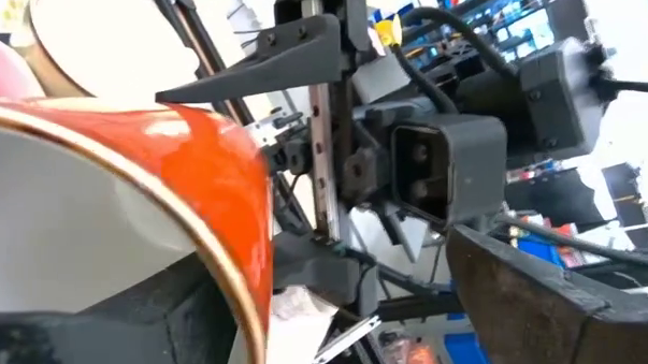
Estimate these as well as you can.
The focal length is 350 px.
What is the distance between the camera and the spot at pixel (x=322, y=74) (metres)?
Its depth is about 0.155 metres.

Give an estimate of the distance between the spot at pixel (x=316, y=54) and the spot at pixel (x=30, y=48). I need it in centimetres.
Around 15.1 centimetres, point to point.

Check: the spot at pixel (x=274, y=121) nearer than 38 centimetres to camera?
no

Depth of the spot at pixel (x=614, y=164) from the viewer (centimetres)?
367.6 centimetres, roughly.

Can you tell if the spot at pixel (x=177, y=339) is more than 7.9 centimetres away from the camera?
no

